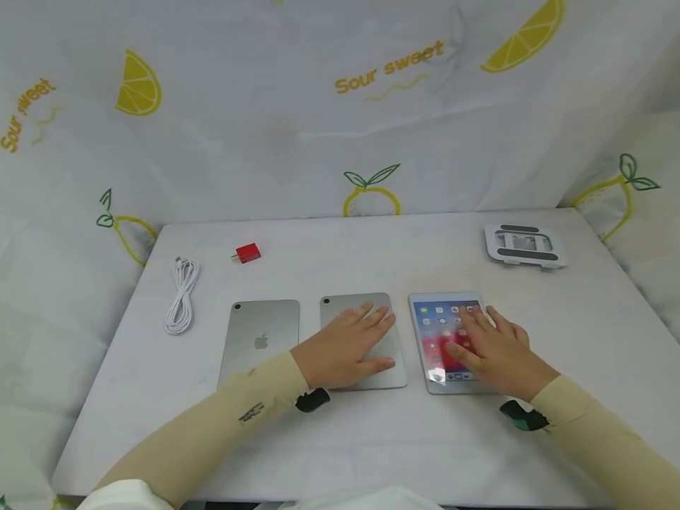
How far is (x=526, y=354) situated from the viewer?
0.474 m

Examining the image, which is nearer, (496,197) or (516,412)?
(516,412)

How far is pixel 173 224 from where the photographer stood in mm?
769

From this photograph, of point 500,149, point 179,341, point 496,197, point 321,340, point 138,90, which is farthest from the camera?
point 496,197

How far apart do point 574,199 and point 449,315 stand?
1.415ft

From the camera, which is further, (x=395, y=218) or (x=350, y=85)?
(x=395, y=218)

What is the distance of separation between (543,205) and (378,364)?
604 mm

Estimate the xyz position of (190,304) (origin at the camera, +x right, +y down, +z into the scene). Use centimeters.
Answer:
(-29.9, 11.0, 63.9)

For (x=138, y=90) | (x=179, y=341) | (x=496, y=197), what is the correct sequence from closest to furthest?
1. (x=138, y=90)
2. (x=179, y=341)
3. (x=496, y=197)

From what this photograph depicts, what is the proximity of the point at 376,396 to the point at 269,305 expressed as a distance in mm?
266

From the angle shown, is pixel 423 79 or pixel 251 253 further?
pixel 251 253

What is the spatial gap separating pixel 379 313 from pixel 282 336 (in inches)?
7.83

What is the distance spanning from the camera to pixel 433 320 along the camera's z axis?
2.041 feet

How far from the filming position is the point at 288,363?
0.424 metres

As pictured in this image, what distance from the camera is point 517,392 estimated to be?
451 millimetres

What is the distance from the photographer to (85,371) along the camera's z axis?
21.45 inches

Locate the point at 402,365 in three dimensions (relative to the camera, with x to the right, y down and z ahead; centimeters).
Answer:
(10.3, 20.7, 56.6)

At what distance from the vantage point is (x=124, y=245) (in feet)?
2.230

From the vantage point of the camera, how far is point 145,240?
0.779 meters

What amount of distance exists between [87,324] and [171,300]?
0.476ft

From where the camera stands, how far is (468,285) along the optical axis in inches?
25.96

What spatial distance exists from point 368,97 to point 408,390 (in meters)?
0.526

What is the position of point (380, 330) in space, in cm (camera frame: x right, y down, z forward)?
(5.7, 11.9, 47.7)
